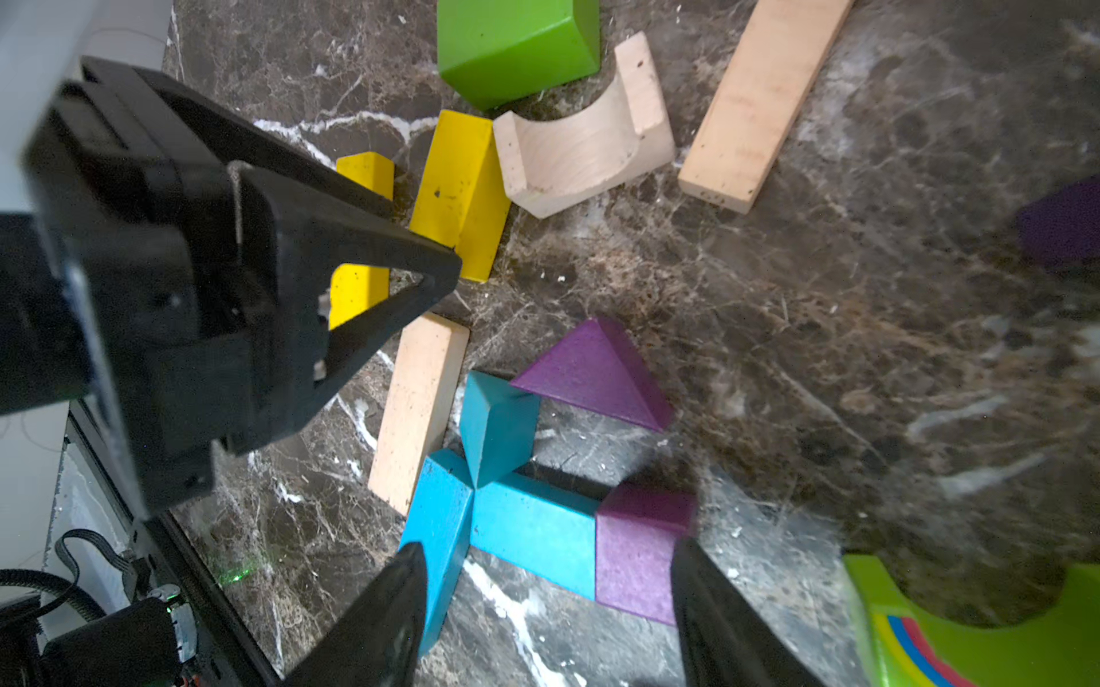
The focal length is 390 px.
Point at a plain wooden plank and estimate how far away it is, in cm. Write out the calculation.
Pixel: (792, 30)
Opposite edges: (724, 75), (798, 110)
Size in pixels = sqrt((798 - 724)^2 + (110 - 75)^2) = 82 px
Real size ≈ 2.5 cm
Depth = focal length * real size / size in pixels = 390 * 2.5 / 82 = 11.9 cm
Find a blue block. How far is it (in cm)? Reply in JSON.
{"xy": [533, 521], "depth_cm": 15.4}
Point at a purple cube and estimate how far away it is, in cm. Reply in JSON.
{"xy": [643, 521], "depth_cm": 12.1}
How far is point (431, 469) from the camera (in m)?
0.18
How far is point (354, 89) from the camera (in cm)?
22.4
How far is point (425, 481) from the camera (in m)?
0.18
